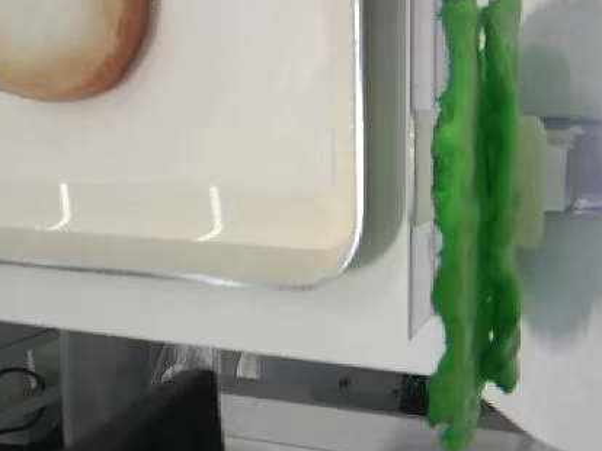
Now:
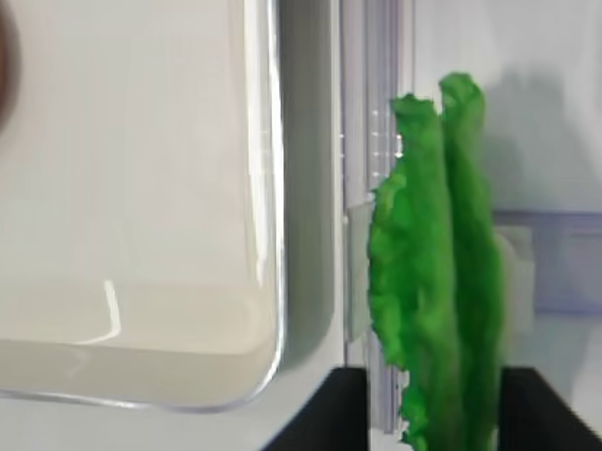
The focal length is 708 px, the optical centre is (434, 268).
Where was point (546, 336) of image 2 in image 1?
[587, 233]
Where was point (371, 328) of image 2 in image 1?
[432, 220]
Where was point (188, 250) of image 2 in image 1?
[285, 157]
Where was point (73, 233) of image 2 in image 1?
[195, 143]
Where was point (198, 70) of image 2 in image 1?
[297, 1]
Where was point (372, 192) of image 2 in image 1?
[438, 100]
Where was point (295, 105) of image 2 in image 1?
[376, 28]
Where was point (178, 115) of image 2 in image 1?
[280, 40]
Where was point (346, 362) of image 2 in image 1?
[413, 257]
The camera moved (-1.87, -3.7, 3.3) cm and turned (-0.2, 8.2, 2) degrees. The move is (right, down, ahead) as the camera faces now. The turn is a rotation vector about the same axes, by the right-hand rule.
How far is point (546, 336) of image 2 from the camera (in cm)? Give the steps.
In image 1: (587, 233)
Lens distortion: small
With the camera's turn undone = (587, 233) rotated by (0.2, -8.2, -2) degrees = (482, 228)
Shift in y = 228 - 336 = -108 px
Pixels from centre = 228 - 268 = -40 px
Depth = (focal length * move down - pixels from centre * move ahead) / shift = (708 * (-3.7) - (-40) * 3.3) / (-108) = (-2619.6 - (-132)) / (-108) = -2487.6 / (-108) = 23.0 cm
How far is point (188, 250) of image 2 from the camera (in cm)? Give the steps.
In image 1: (285, 157)
Lens distortion: small
With the camera's turn undone = (285, 157) rotated by (0.2, -8.2, -2) degrees = (171, 157)
Shift in y = 157 - 250 = -93 px
Pixels from centre = 157 - 268 = -111 px
Depth = (focal length * move down - pixels from centre * move ahead) / shift = (708 * (-3.7) - (-111) * 3.3) / (-93) = (-2619.6 - (-366.3)) / (-93) = -2253.3 / (-93) = 24.2 cm
